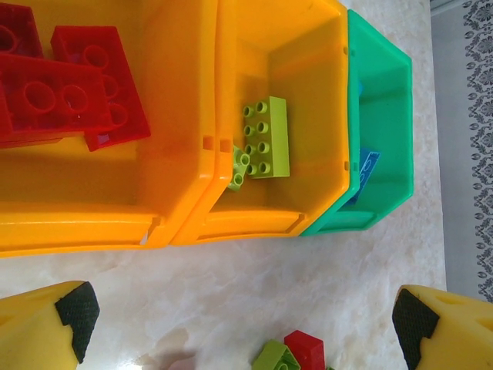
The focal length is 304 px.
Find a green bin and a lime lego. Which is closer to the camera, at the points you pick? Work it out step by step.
Green bin: pixel (385, 116), depth ≈ 31.7 cm
Lime lego: pixel (265, 137), depth ≈ 24.1 cm
Compare the depths: 24.1 < 31.7
Closer: lime lego
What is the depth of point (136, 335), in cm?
20.0
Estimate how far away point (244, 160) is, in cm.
23.4
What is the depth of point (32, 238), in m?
0.133
